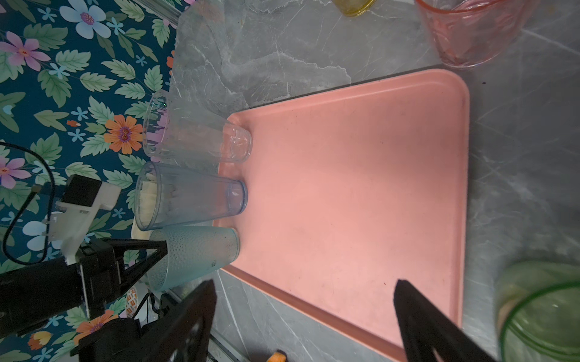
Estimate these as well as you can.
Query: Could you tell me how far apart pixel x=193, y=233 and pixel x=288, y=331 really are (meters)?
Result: 0.188
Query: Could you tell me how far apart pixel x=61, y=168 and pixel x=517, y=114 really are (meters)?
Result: 0.850
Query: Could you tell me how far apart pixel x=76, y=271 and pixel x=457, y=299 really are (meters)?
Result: 0.404
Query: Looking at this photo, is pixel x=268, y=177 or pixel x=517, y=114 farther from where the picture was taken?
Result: pixel x=268, y=177
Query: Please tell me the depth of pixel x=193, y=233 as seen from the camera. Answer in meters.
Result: 0.297
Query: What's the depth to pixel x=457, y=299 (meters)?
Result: 0.181
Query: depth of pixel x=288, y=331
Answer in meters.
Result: 0.286
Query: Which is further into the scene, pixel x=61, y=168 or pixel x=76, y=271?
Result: pixel x=61, y=168
